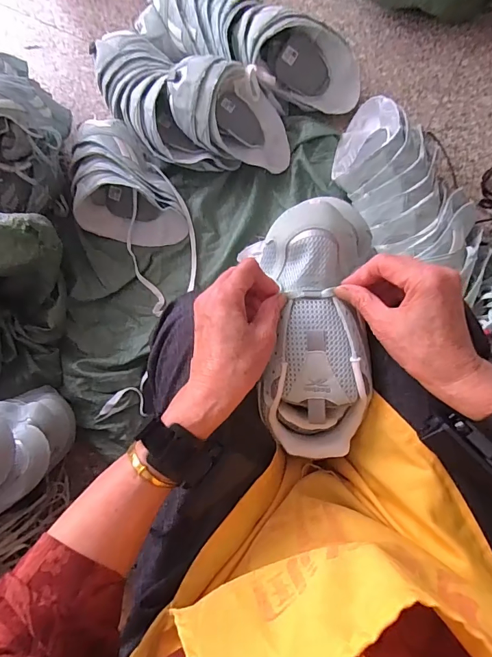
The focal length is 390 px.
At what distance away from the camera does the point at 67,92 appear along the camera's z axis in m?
0.973

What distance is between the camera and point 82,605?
10.07 inches

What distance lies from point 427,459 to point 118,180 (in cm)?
71.6

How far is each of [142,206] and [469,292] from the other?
0.673 m

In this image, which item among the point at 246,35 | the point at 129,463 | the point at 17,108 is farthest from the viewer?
the point at 246,35

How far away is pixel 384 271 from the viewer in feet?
1.101

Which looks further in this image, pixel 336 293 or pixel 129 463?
pixel 336 293

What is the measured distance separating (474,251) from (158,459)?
0.654 meters

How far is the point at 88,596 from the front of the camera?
0.259 metres

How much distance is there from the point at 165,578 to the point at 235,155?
740mm

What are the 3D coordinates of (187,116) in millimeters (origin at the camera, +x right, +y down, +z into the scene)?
(-114, -412, 765)

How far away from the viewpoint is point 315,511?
35.1 centimetres

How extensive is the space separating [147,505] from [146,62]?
2.826ft

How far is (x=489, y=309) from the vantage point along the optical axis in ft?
2.199

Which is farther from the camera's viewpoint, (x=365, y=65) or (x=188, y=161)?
(x=365, y=65)

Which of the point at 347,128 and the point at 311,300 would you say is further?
the point at 347,128

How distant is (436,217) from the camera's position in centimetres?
69.5

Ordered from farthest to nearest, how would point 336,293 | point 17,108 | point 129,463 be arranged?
point 17,108, point 336,293, point 129,463

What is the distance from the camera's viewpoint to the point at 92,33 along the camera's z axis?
1.005m

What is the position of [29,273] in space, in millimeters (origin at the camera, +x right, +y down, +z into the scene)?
(-423, -106, 765)

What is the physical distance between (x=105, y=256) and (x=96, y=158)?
0.200 meters

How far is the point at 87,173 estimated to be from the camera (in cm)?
79.0

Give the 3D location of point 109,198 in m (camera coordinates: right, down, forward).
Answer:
(-0.307, -0.291, 0.880)
